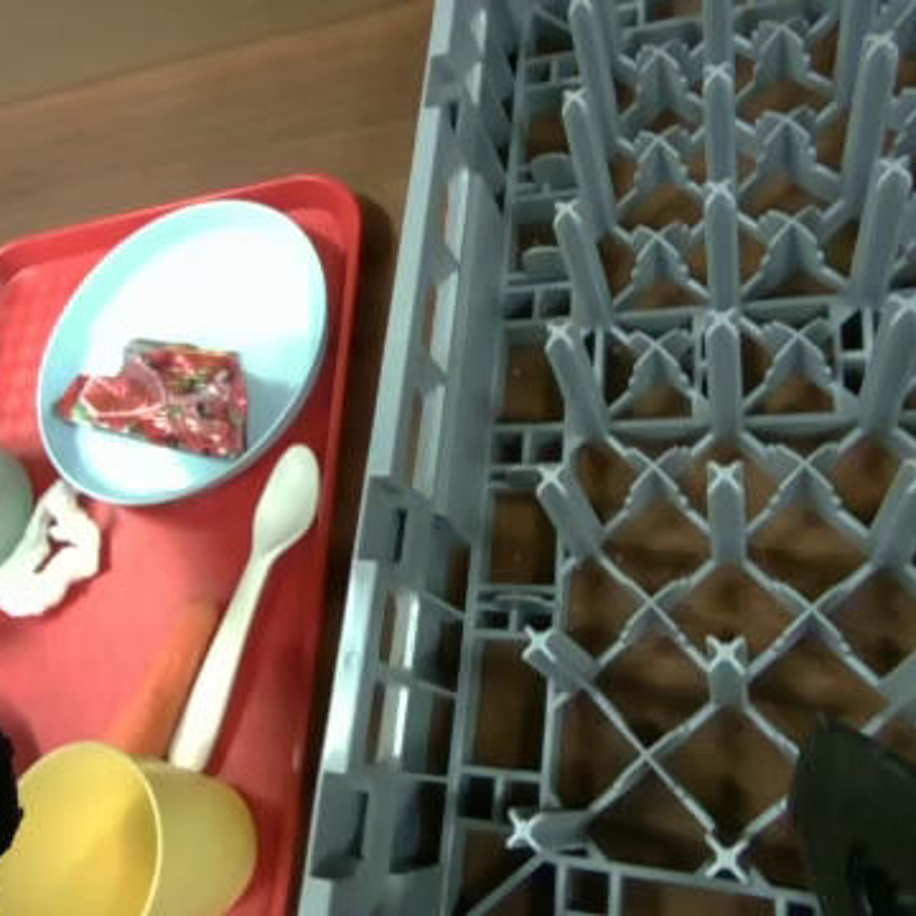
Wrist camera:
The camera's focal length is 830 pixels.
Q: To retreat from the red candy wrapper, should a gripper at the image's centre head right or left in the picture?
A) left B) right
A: B
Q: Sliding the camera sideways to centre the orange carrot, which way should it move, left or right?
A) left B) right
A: A
